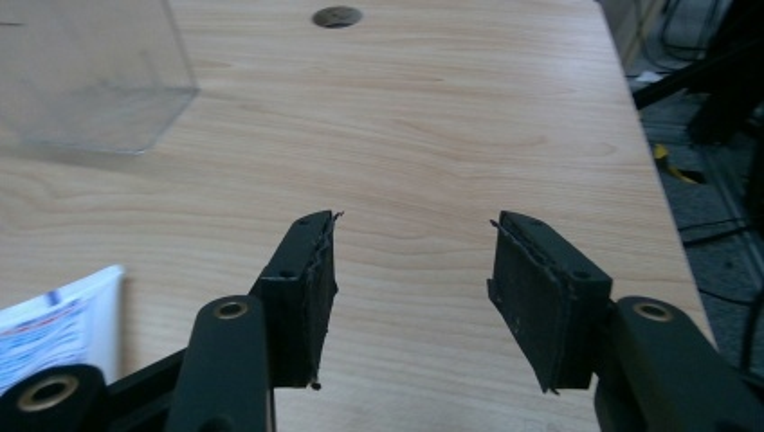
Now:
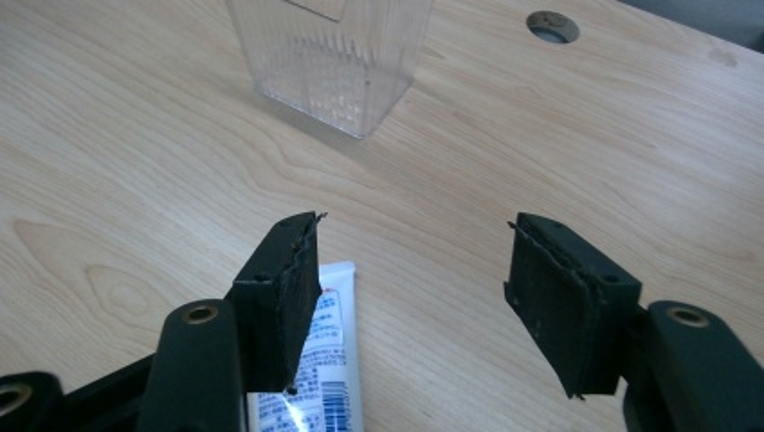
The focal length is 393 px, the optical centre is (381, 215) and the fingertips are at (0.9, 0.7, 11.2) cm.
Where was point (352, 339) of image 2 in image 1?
[108, 343]
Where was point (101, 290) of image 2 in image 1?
out of view
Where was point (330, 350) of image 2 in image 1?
[64, 357]
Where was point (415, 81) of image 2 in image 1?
[200, 91]
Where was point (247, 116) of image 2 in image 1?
[10, 168]
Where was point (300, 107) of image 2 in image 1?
[72, 145]
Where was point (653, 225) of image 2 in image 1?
[449, 141]
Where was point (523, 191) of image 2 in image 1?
[314, 150]
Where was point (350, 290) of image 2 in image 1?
[111, 294]
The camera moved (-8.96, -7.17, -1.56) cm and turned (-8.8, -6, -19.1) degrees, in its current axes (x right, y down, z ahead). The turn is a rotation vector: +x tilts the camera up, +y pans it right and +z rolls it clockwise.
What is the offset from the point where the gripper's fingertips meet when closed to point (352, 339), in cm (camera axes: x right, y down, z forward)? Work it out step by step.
Match in image 1: (108, 343)
Lens distortion: small
With the camera's turn undone = (108, 343) rotated by (8.8, 6, 19.1) degrees = (155, 193)
Parallax in x = 155 − 352 = -197 px
Pixels from centre = 155 − 381 = -226 px
Depth = (focal length × move right − pixels from centre × move ahead) ÷ parallax = (393 × (-8.96) − (-226) × (-1.56)) ÷ (-197) = (-3521.28 − 352.56) ÷ (-197) = -3873.84 ÷ (-197) = 19.7 cm
Right of the camera = (x − centre x) × depth ÷ focal length = (352 − 381) × 19.7 ÷ 393 = -1.5 cm
Down from the camera = (y − centre y) × depth ÷ focal length = (339 − 215) × 19.7 ÷ 393 = 6.2 cm
Offset = (right, down, depth) − fingertips = (-1.5, 6.2, 19.7) − (0.9, 0.7, 11.2) = (-2.4, 5.5, 8.5) cm
Between the fingers? no
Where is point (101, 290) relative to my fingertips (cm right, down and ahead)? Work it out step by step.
Match in image 1: out of view, so can't triangulate
Estimated depth ≈ 20.7 cm
Right of the camera ≈ -14.9 cm
Down from the camera ≈ 4.0 cm
Offset = (right, down, depth) − fingertips = (-14.9, 4.0, 20.7) − (0.9, 0.7, 11.2) = (-15.8, 3.3, 9.5) cm
Between the fingers? no
